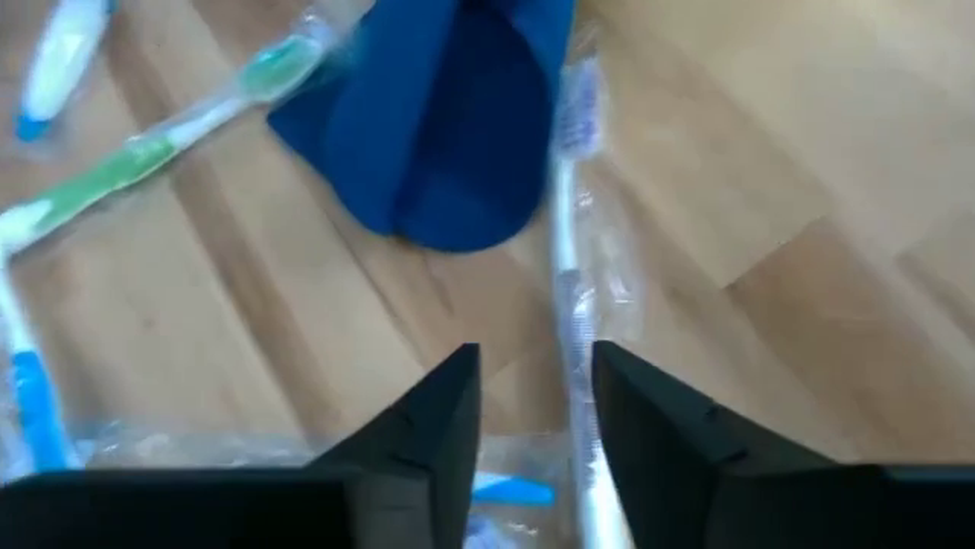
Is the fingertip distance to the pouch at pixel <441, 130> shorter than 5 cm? no
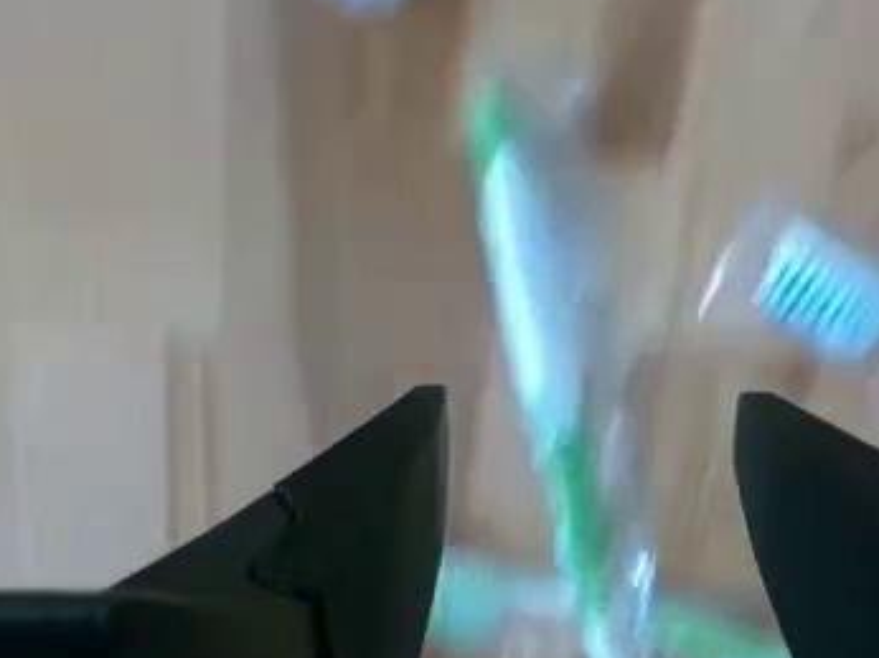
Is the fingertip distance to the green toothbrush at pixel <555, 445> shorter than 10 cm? yes
